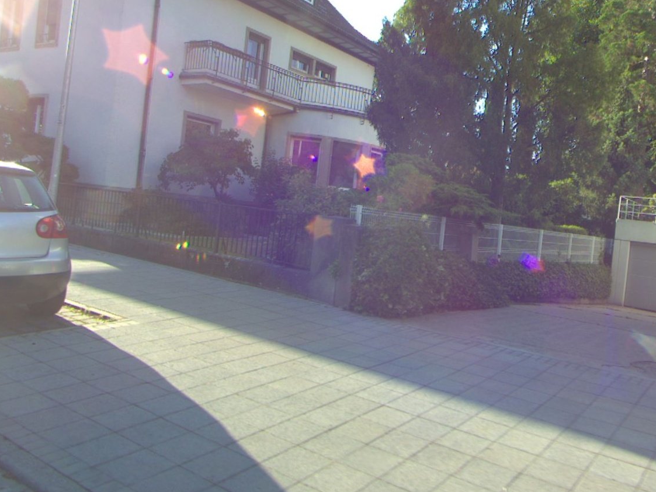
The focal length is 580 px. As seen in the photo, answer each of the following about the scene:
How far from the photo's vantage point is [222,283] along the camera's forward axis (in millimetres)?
8898

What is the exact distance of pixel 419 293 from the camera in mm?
7727

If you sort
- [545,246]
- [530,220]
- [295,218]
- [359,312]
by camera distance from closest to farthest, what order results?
1. [359,312]
2. [295,218]
3. [545,246]
4. [530,220]

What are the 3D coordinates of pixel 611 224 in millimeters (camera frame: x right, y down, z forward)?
(10945, -787, 20953)

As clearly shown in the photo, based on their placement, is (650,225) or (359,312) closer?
(359,312)

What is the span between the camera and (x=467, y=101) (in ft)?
40.9

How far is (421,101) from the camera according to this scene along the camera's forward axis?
13156 mm

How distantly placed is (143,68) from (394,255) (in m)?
12.8

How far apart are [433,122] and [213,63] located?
875 cm

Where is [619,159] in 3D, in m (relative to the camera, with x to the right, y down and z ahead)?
(10.95, -3.14, 20.24)

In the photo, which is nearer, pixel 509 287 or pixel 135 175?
pixel 509 287

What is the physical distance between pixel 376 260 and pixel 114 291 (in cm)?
326

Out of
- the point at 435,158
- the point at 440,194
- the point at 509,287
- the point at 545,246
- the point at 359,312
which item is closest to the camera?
the point at 359,312

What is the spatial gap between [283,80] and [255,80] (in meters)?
1.06

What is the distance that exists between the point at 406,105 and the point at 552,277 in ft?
17.4

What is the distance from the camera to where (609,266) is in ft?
61.1

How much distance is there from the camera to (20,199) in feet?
20.9

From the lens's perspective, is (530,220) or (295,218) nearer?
(295,218)

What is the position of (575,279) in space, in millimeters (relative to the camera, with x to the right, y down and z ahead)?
(6871, 897, 15214)

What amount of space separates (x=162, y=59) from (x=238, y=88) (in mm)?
2225

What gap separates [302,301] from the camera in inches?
311

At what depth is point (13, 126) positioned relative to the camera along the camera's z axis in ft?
53.4

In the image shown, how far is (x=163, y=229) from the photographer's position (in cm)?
1630
